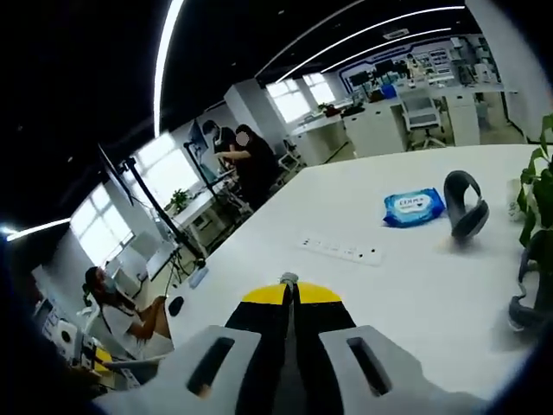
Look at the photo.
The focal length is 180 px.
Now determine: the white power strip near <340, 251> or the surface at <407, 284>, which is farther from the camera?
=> the white power strip near <340, 251>
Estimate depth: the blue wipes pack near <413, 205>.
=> about 41.0cm
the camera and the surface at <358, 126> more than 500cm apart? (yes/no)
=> no
